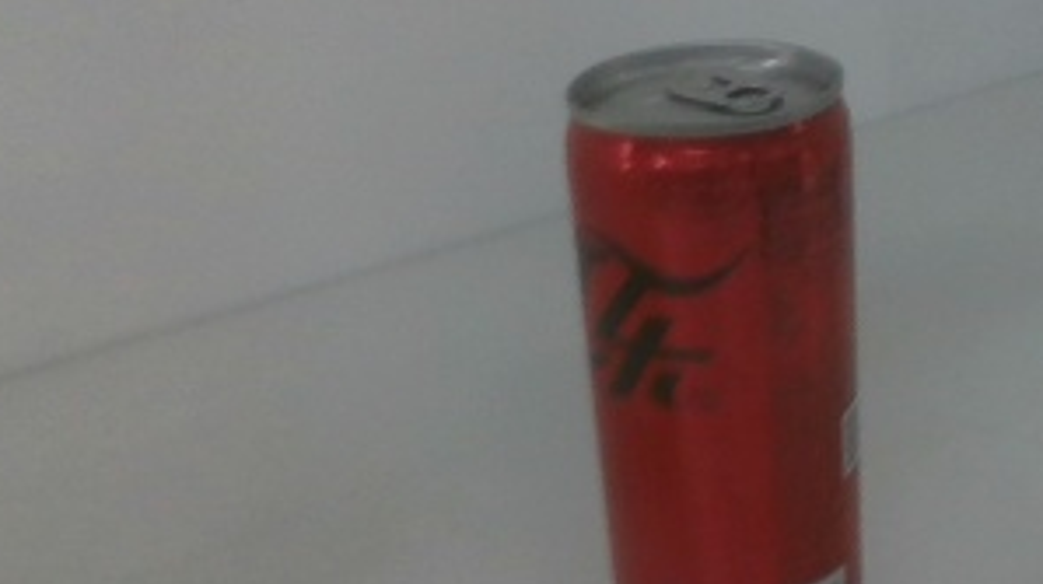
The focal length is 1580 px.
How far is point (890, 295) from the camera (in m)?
0.575
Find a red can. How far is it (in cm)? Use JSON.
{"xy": [712, 190], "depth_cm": 28.9}
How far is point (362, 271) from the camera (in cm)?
61.0
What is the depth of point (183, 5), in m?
0.532
